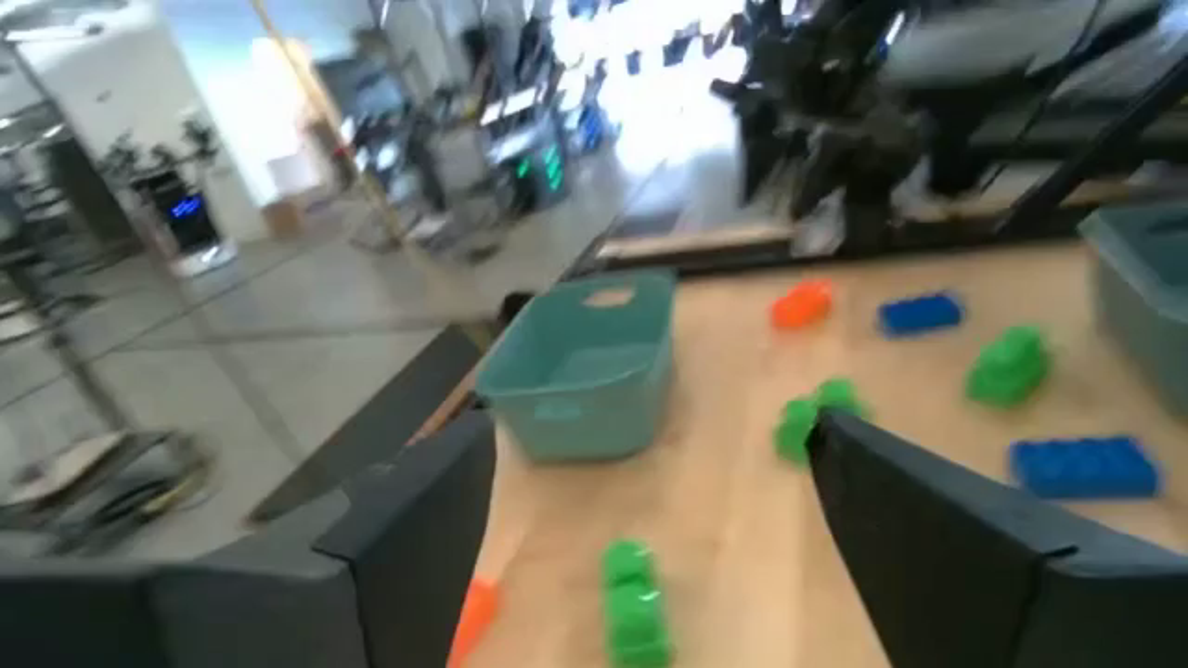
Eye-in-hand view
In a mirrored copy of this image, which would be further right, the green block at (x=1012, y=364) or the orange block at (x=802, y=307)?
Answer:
The orange block
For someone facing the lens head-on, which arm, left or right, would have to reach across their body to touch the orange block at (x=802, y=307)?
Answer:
Right
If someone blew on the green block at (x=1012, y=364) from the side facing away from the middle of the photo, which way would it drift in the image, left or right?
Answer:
Left
